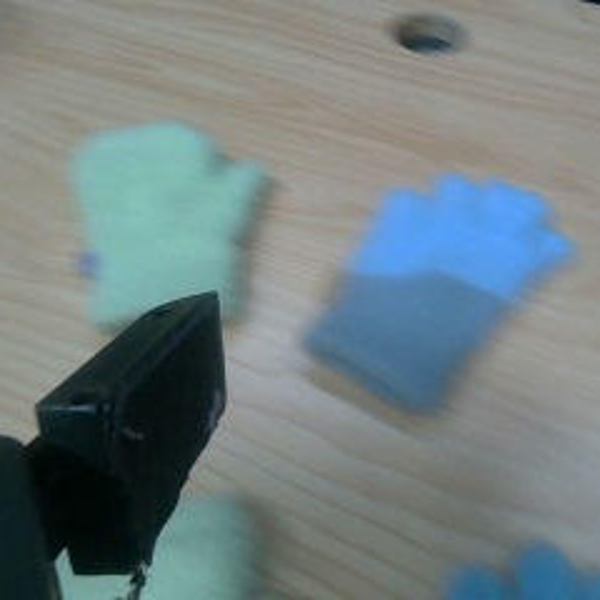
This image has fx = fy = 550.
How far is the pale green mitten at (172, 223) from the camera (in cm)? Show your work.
Physical span: about 8.0 cm
Edge pixels: (80, 232), (264, 216)
Span in the image = sqrt((264 - 80)^2 + (232 - 216)^2) = 185 px
Depth = focal length * physical span / span in the image = 550 * 8.0 / 185 = 23.8 cm
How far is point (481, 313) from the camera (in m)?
0.218
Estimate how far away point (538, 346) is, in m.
0.227
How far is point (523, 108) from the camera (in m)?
0.314
